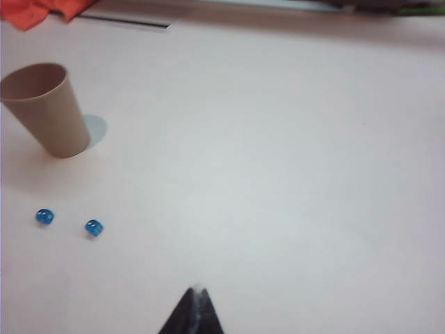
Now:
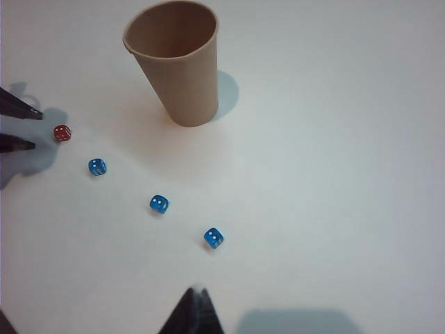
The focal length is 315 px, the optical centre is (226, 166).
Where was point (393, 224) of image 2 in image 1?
[224, 183]
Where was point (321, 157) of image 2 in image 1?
[172, 155]
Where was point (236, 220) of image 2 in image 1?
[111, 211]
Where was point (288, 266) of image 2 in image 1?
[153, 230]
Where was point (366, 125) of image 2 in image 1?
[201, 128]
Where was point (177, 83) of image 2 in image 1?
[44, 119]
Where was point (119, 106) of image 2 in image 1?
[3, 155]
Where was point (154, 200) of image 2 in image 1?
[38, 213]
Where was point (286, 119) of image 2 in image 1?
[144, 136]
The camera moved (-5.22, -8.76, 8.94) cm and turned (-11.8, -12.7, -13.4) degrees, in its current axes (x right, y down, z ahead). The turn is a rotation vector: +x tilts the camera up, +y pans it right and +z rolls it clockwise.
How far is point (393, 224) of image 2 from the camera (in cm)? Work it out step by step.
Match in image 1: (224, 183)
Lens distortion: small
With the camera's turn undone = (224, 183) rotated by (11.8, 12.7, 13.4) degrees = (299, 125)
Parallax in y = 125 − 224 = -99 px
Pixels from centre = 125 − 166 = -41 px
Depth = (focal length × move down − pixels from centre × move ahead) / parallax = (315 × (-8.76) − (-41) × 8.94) / (-99) = (-2759.4 − (-366.54)) / (-99) = -2392.86 / (-99) = 24.2 cm
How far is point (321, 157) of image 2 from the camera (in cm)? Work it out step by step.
Match in image 1: (172, 155)
Lens distortion: small
With the camera's turn undone = (172, 155) rotated by (11.8, 12.7, 13.4) degrees = (253, 85)
Parallax in y = 85 − 157 = -72 px
Pixels from centre = 85 − 166 = -81 px
Depth = (focal length × move down − pixels from centre × move ahead) / parallax = (315 × (-8.76) − (-81) × 8.94) / (-72) = (-2759.4 − (-724.14)) / (-72) = -2035.26 / (-72) = 28.3 cm
